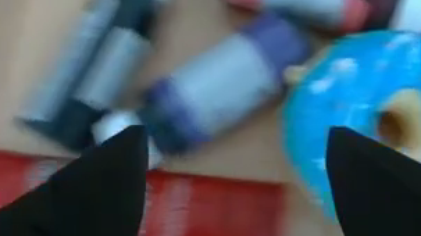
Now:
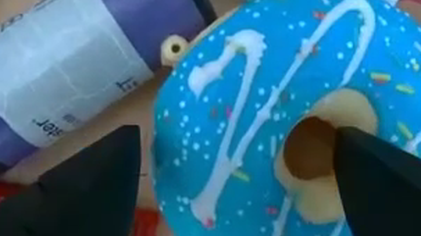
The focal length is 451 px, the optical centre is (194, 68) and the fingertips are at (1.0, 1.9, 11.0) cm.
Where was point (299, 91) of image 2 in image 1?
[379, 90]
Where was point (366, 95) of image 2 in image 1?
[420, 89]
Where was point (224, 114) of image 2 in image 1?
[334, 107]
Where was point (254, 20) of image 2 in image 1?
[345, 51]
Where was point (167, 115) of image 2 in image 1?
[298, 111]
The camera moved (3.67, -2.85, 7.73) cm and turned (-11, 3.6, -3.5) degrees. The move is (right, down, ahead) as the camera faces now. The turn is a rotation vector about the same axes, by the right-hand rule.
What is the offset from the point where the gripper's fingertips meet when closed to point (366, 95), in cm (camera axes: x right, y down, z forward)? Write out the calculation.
In image 1: (420, 89)
Lens distortion: small
Corrected for the turn = (420, 89) rotated by (11, -3.6, 3.5) degrees = (388, 15)
Shift in y = 15 − 95 = -80 px
Pixels from centre = 15 − 68 = -53 px
Depth = (focal length × move down − pixels from centre × move ahead) / shift = (451 × (-2.85) − (-53) × 7.73) / (-80) = (-1285.35 − (-409.69)) / (-80) = -875.66 / (-80) = 10.9 cm
Right of the camera = (x − centre x) × depth / focal length = (366 − 194) × 10.9 / 451 = 4.2 cm
Down from the camera = (y − centre y) × depth / focal length = (95 − 68) × 10.9 / 451 = 0.7 cm
From the fingertips = (right, down, depth) − fingertips = (4.2, 0.7, 10.9) − (1.0, 1.9, 11.0) = (3.2, -1.2, -0.1) cm
Would the fingertips close on that exact spot? maybe
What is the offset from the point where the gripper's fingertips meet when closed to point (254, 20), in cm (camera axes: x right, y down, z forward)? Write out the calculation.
In image 1: (345, 51)
Lens distortion: small
Corrected for the turn = (345, 51) rotated by (11, -3.6, 3.5) degrees = (321, -28)
Shift in x = 321 − 254 = 67 px
Pixels from centre = 321 − 194 = 127 px
Depth = (focal length × move right − pixels from centre × move ahead) / shift = (451 × 3.67 − 127 × 7.73) / 67 = (1655.17 − 981.71) / 67 = 673.46 / 67 = 10.1 cm
Right of the camera = (x − centre x) × depth / focal length = (254 − 194) × 10.1 / 451 = 1.3 cm
Down from the camera = (y − centre y) × depth / focal length = (20 − 68) × 10.1 / 451 = -1.1 cm
From the fingertips = (right, down, depth) − fingertips = (1.3, -1.1, 10.1) − (1.0, 1.9, 11.0) = (0.3, -3.0, -0.9) cm
Would the fingertips close on that exact spot? no
